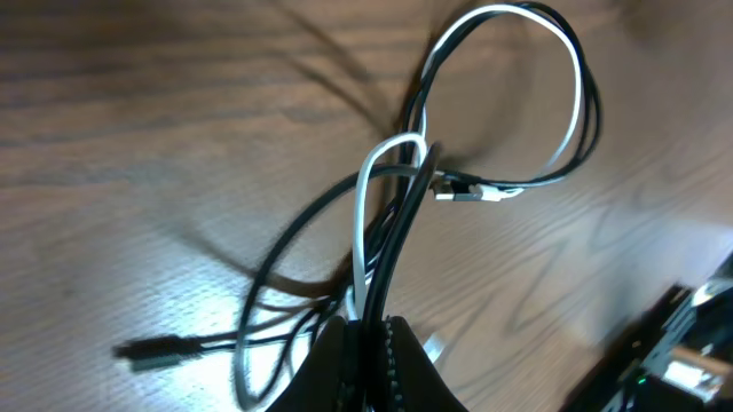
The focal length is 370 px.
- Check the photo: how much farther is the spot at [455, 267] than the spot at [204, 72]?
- About 11.3 centimetres.
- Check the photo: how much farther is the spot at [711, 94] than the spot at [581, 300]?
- About 10.7 centimetres.
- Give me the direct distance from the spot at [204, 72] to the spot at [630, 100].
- About 41.8 centimetres.
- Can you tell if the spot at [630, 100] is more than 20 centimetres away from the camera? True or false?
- True.
